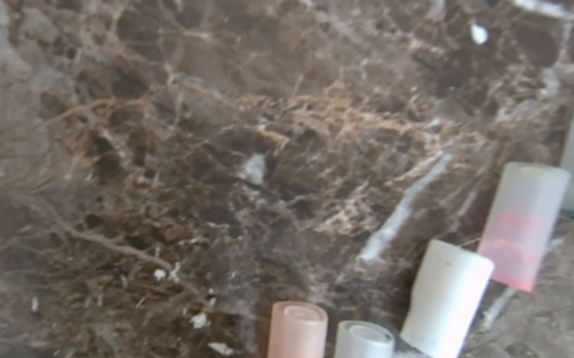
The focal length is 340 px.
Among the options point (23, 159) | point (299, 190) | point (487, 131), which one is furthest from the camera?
point (487, 131)

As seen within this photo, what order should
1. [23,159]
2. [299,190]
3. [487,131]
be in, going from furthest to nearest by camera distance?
[487,131]
[299,190]
[23,159]

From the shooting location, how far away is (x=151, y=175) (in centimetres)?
8.8

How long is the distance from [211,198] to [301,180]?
27mm

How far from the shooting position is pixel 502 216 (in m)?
0.123

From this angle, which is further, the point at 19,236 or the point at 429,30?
the point at 429,30

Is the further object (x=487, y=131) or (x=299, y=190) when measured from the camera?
(x=487, y=131)

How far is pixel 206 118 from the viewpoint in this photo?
9.3 centimetres

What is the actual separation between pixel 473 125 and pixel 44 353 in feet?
0.472

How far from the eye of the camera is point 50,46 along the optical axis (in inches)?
3.03

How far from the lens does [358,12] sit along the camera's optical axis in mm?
108

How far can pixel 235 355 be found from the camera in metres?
0.100

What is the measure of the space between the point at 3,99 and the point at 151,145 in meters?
0.037

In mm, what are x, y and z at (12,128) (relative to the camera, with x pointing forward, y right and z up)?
(74, -68, 12)

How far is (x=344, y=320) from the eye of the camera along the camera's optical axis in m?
0.113

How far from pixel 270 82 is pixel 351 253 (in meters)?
0.055

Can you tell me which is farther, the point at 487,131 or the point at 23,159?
the point at 487,131

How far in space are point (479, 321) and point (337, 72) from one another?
94mm

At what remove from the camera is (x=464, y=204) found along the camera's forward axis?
0.417 feet

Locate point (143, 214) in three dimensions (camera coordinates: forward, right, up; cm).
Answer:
(8.8, -3.9, -0.9)

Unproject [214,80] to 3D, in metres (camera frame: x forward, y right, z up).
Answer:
(0.093, -0.020, 0.025)

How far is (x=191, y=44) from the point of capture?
0.296 ft

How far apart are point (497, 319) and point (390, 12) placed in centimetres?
10.4
